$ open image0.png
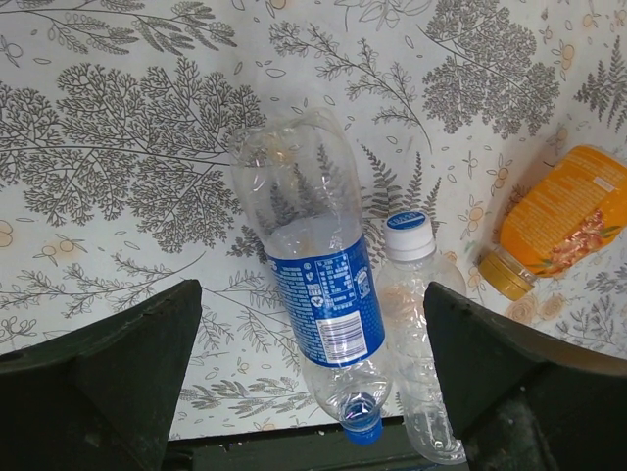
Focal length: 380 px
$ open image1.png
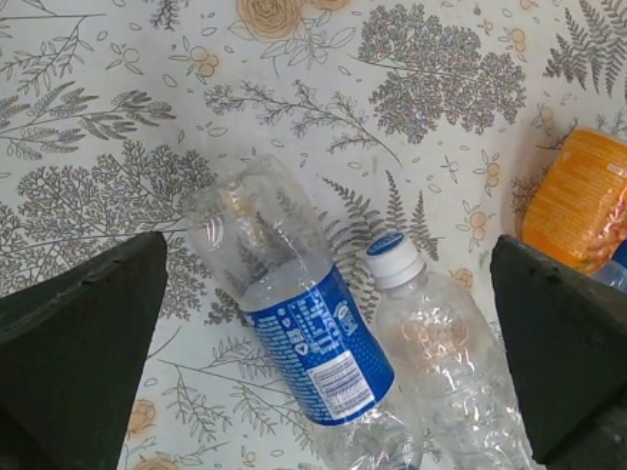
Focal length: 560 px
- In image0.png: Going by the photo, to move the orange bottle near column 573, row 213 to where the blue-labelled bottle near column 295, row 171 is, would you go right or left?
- Left.
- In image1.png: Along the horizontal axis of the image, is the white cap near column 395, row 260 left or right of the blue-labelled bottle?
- Right.
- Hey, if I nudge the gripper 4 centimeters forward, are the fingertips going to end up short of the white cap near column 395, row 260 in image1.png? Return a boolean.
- True
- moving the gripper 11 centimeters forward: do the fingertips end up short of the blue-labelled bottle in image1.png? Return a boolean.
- False
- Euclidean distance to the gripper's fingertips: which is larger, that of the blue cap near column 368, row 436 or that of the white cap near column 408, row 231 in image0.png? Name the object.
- The blue cap.
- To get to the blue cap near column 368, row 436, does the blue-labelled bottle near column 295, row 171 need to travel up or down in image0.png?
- Down.
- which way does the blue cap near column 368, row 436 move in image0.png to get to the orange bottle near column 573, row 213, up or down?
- Up.
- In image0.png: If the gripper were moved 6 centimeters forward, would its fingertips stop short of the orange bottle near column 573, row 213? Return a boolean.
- True
